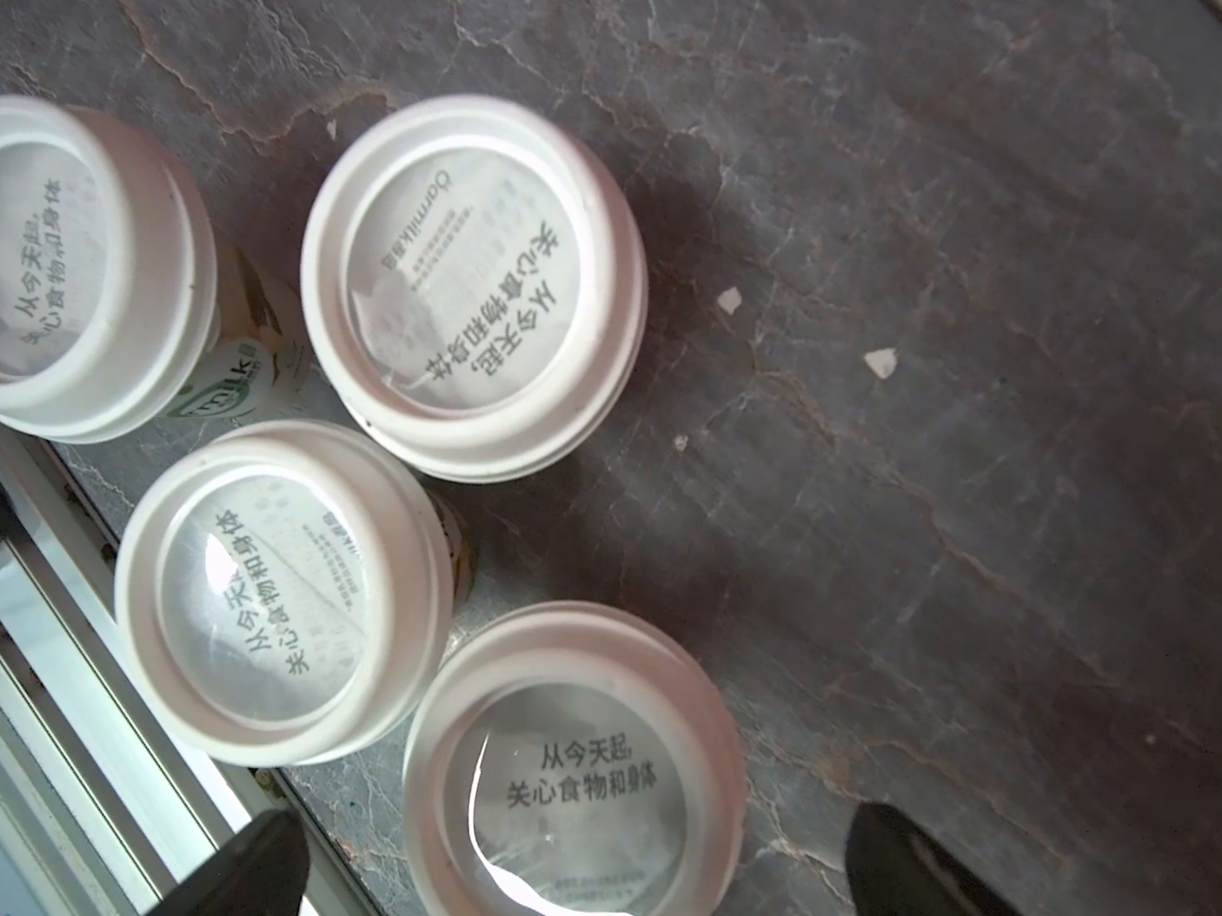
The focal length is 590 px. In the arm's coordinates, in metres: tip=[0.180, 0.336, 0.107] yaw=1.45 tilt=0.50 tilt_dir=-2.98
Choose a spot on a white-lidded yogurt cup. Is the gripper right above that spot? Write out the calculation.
White-lidded yogurt cup: at (573, 794)
Spot straight below the gripper: (586, 789)
Error right in the image ≈ -0.002 m
Error up in the image ≈ -0.001 m
Image right, in the arm's axes = (cos(yaw), sin(yaw)) = (cos(1.45), sin(1.45)) = (0.121, 0.993)
Image up, in the arm's axes = (-sin(yaw), cos(yaw)) = (-0.993, 0.121)
Move = error right * image right + error up * image up = -0.002 * (0.121, 0.993) + (-0.001) * (-0.993, 0.121) = (0.001, -0.002) m
New position = tip + move = (0.180, 0.336) + (0.001, -0.002) = (0.181, 0.334) m
Distance to move = sqrt(0.001^2 + (-0.002)^2) = 0.002 m
Lined up (within 0.02 m)? 0.002 < 0.02, so yes
